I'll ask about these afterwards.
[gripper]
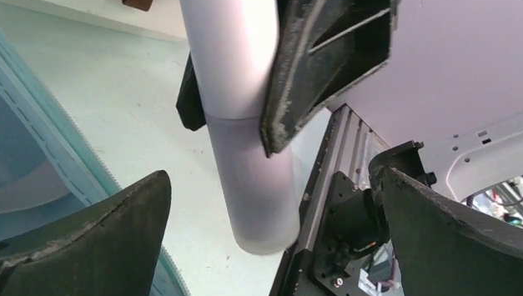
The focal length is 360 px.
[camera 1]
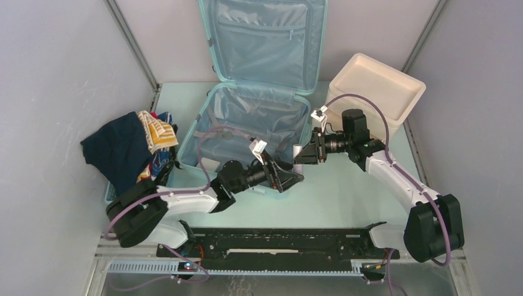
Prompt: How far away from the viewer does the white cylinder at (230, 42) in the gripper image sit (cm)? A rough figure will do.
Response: 11

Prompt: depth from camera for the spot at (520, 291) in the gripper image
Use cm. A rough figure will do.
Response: 6

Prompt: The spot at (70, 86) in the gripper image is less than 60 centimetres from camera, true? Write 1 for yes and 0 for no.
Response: 1

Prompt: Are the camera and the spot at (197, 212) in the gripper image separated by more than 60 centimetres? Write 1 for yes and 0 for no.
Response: 0

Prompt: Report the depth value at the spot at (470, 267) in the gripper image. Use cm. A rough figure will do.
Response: 8

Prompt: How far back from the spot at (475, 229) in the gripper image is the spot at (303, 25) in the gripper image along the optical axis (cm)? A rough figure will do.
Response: 3

